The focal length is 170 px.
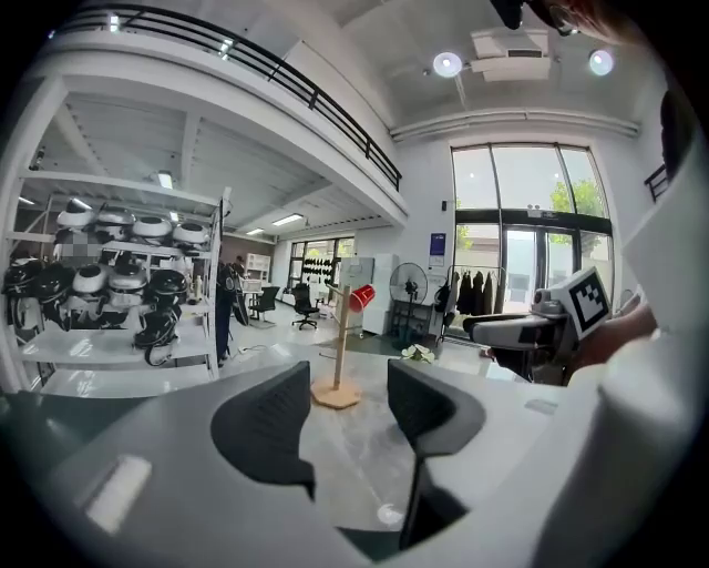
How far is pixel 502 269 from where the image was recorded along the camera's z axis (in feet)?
8.091

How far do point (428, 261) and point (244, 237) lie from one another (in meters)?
5.160

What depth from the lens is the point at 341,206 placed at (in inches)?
139.35

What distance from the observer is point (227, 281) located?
5.590 feet

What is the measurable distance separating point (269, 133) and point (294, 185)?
60.80 inches

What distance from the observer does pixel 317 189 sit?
96.99 inches

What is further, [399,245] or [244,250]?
[244,250]

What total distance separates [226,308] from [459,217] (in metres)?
4.359

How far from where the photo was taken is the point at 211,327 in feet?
3.685

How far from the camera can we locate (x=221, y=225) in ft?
3.615

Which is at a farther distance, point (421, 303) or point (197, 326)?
point (421, 303)

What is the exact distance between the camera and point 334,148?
1742 millimetres

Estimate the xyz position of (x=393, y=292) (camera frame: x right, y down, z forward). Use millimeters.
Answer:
(912, 268, 3315)

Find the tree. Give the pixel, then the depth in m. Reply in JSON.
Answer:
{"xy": [340, 334], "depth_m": 0.463}

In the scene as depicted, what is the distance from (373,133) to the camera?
115.74 inches

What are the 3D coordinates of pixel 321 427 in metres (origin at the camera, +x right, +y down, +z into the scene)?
(-0.065, 0.358, 0.320)

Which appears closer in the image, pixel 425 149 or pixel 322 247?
pixel 425 149

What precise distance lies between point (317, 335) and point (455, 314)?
9.505 feet
